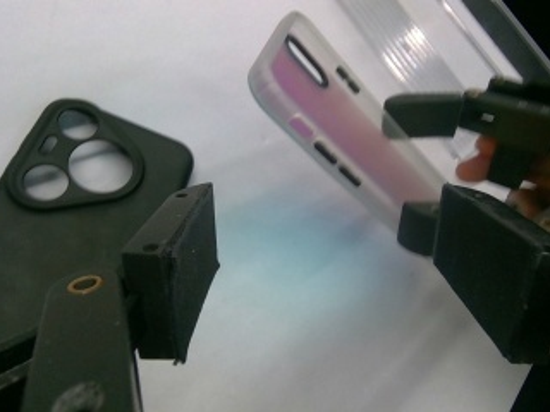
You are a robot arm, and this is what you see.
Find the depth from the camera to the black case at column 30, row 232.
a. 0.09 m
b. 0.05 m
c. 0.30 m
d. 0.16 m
d. 0.16 m
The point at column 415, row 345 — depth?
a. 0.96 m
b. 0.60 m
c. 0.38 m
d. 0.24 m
d. 0.24 m
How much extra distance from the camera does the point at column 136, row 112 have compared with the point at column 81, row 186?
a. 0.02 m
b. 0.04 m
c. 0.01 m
b. 0.04 m
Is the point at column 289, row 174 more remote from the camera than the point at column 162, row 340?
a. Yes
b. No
a. Yes
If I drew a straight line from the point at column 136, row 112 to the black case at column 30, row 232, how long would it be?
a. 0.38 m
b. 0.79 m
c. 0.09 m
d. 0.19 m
c. 0.09 m
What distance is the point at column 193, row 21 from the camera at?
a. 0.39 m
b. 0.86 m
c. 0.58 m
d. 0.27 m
d. 0.27 m
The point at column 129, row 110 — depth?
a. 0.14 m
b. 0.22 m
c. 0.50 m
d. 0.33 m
b. 0.22 m
